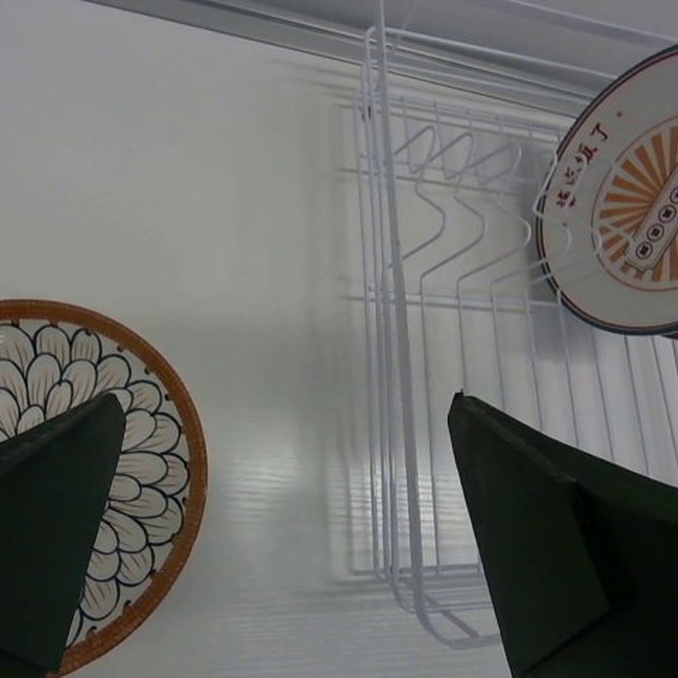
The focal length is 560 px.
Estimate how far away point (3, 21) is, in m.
0.408
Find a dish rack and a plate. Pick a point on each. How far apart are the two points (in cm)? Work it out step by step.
Dish rack: at (464, 314), depth ≈ 43.9 cm
Plate: at (646, 246), depth ≈ 39.0 cm
Gap across the image ≈ 12.6 cm
Depth gap = 43.9 - 39.0 = 4.9 cm
Distance = sqrt(gap across the image^2 + depth gap^2) = sqrt(12.6^2 + 4.9^2) = 13.5 cm
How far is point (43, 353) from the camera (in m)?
0.334
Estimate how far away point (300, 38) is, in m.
0.477
